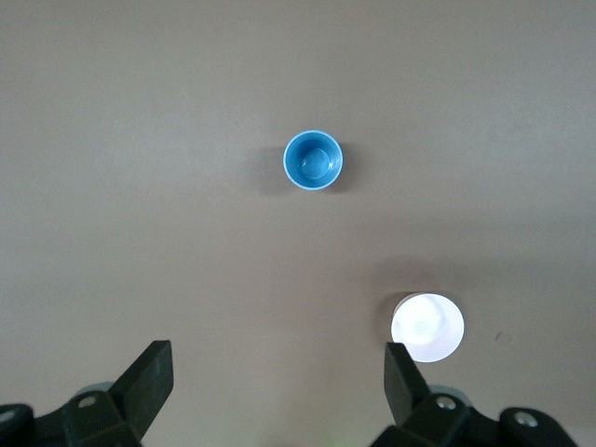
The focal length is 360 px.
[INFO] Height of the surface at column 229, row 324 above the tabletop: 0.0 cm
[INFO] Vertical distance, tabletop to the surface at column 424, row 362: 2.8 cm
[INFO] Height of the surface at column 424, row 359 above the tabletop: 2.6 cm
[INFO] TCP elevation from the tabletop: 46.1 cm
